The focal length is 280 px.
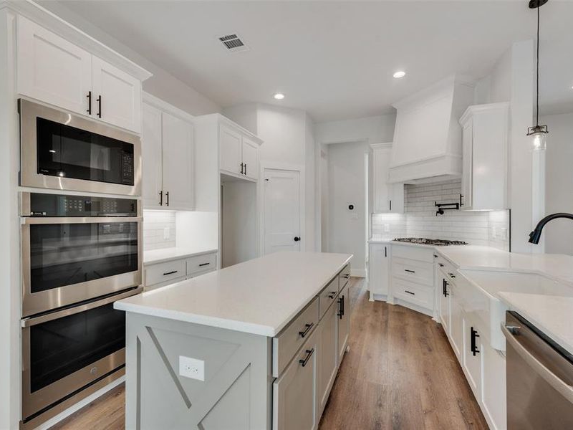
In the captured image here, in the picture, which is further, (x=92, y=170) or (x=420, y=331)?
(x=420, y=331)

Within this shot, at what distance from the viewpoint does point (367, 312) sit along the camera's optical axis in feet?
12.3

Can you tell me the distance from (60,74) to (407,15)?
8.69 feet

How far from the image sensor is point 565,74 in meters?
3.27

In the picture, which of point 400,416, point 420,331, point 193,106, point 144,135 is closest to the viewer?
point 400,416

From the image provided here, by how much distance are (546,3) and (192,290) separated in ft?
11.1

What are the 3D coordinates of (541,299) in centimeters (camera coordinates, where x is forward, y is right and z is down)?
(110, 103, 34)

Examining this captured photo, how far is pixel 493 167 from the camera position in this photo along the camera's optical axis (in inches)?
111

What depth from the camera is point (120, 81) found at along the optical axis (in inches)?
83.6

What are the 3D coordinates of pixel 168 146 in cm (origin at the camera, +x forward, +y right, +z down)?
(293, -123, -72)

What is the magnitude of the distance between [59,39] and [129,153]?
2.50 feet

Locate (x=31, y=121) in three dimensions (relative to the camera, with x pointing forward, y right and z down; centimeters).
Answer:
(159, -144, -53)

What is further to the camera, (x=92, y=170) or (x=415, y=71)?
(x=415, y=71)

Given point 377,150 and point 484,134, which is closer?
point 484,134

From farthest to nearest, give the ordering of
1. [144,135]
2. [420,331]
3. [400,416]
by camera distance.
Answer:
[420,331] → [144,135] → [400,416]

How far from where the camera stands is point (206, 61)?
10.3 ft

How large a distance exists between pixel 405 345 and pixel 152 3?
382 centimetres

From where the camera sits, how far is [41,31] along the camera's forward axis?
1641mm

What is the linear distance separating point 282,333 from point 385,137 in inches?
176

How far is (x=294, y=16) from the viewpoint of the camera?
241cm

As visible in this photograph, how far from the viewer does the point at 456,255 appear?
253 centimetres

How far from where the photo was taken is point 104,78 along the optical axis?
2.01m

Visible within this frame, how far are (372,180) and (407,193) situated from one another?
0.59 m
